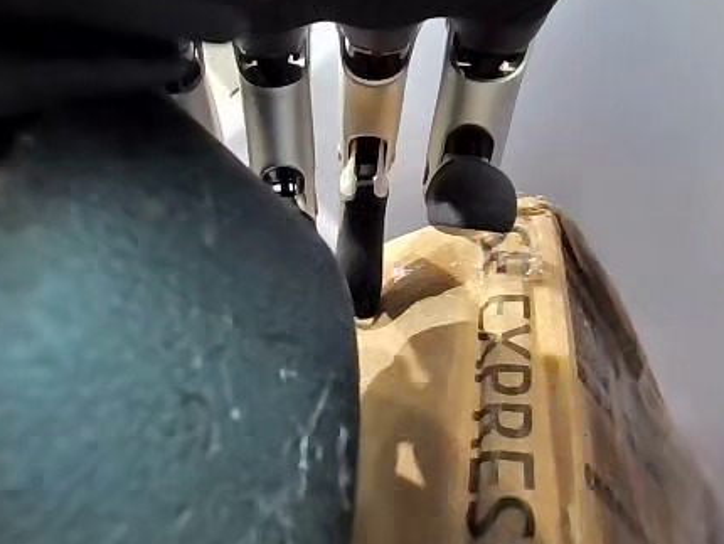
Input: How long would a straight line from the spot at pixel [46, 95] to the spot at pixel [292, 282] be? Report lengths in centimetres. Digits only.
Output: 3.3
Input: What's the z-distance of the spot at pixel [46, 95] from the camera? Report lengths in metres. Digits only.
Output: 0.054
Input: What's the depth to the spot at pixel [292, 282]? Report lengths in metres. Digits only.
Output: 0.067
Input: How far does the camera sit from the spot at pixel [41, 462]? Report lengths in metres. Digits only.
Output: 0.046
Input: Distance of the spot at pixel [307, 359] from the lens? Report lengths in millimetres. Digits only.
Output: 65
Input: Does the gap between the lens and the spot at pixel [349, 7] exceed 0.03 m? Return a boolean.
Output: true
